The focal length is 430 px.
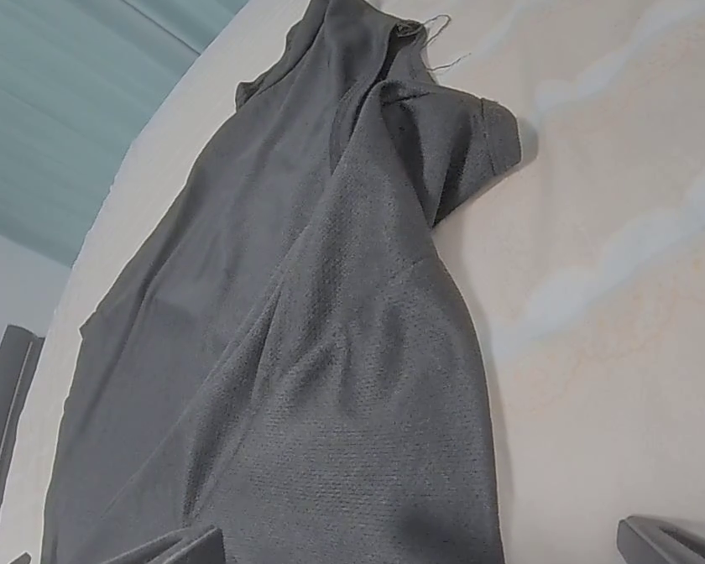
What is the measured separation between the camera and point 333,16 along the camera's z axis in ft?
1.005

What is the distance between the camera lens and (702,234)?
0.298ft

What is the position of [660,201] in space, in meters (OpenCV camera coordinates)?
(0.086, -0.024, 0.103)

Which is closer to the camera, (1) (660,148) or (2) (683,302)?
(2) (683,302)

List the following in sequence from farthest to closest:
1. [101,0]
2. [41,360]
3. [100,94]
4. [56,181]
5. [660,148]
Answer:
[56,181], [100,94], [101,0], [41,360], [660,148]

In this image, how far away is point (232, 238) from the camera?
299 millimetres

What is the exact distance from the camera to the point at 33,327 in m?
2.179

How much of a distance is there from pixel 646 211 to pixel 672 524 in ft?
0.273

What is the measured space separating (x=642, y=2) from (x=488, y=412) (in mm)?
174

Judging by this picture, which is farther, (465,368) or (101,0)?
(101,0)

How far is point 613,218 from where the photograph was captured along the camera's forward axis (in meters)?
0.113

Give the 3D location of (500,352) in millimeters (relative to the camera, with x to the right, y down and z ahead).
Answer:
(44, 21, 123)

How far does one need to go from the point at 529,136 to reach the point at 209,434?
192 millimetres

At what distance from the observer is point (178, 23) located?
1.498 metres

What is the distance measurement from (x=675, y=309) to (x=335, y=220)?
0.397 feet

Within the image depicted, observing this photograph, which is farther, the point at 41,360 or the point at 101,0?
the point at 101,0

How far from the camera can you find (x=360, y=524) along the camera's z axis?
0.128m

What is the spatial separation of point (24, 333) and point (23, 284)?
0.297m

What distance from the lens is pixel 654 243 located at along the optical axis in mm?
101

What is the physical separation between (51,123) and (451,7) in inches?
85.55

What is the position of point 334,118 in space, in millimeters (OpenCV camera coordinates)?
(-12, -97, 254)

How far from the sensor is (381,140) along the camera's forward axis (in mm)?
170

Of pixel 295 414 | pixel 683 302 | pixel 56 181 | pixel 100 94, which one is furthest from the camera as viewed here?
pixel 56 181
